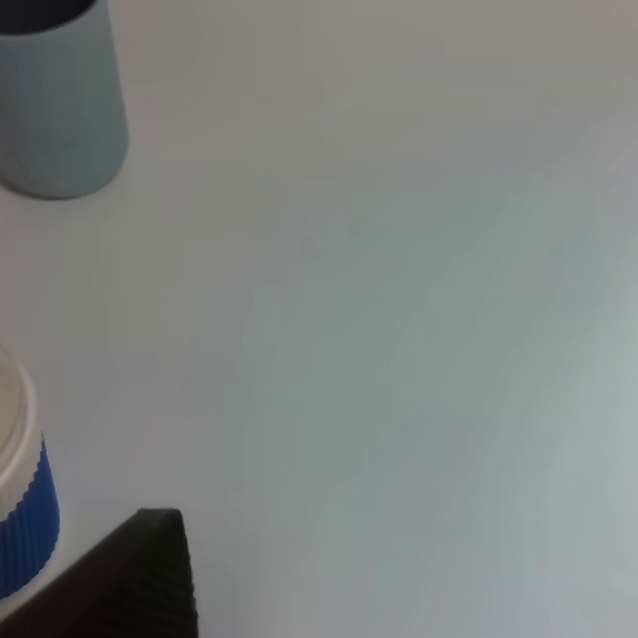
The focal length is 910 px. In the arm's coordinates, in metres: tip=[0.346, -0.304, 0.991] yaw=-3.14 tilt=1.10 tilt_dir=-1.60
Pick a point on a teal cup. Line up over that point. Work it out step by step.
Teal cup: at (42, 105)
Spot straight below the gripper: below the image
Error right in the image ≈ -0.175 m
Error up in the image ≈ 0.322 m
Image right, in the arm's axes = (cos(yaw), sin(yaw)) = (cos(-3.14), sin(-3.14)) = (-1.000, -0.002)
Image up, in the arm's axes = (-sin(yaw), cos(yaw)) = (0.002, -1.000)
Move = error right · image right + error up · image up = -0.175 · (-1.000, -0.002) + 0.322 · (0.002, -1.000) = (0.176, -0.322) m
Target = tip + move = (0.346, -0.304) + (0.176, -0.322) = (0.522, -0.626) m
Distance to move = √(0.176² + (-0.322)²) = 0.367 m
Lined up before the move (within 0.02 m)? 0.367 ≥ 0.02, so no
